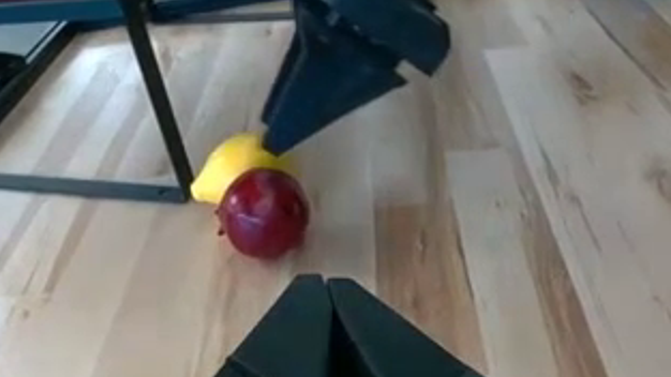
So is the surface at x=401, y=178 further from the camera than 20 cm, would you say? Answer yes or no.
=> Yes
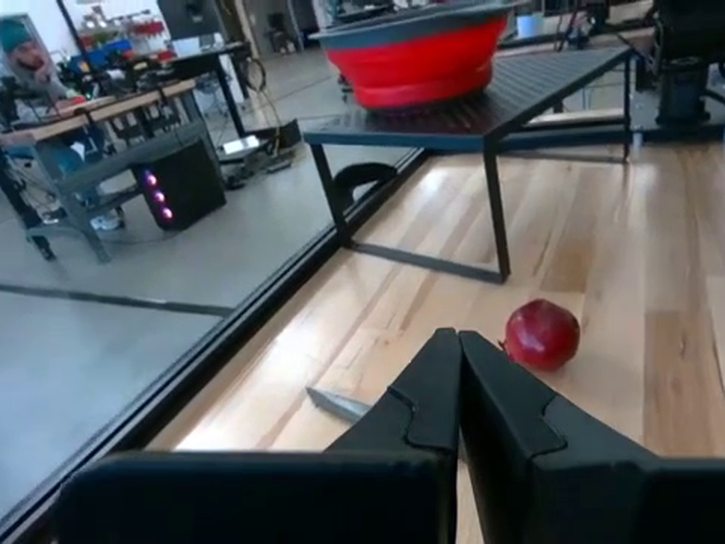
So is the surface at x=553, y=88 further from the camera than 70 cm, would you say? Answer yes or no.
=> No
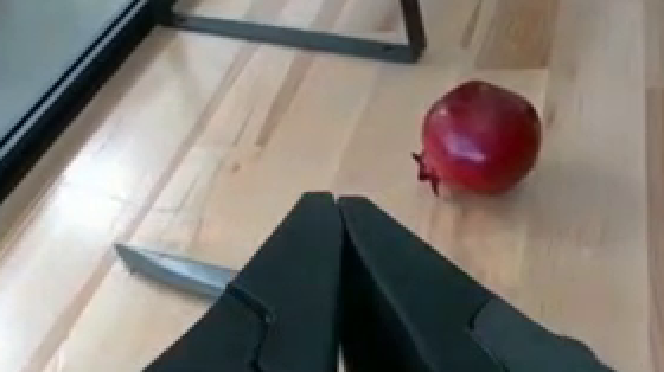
So is the surface at x=416, y=119 further from the camera than 80 cm, would you say? Answer yes or no.
=> No
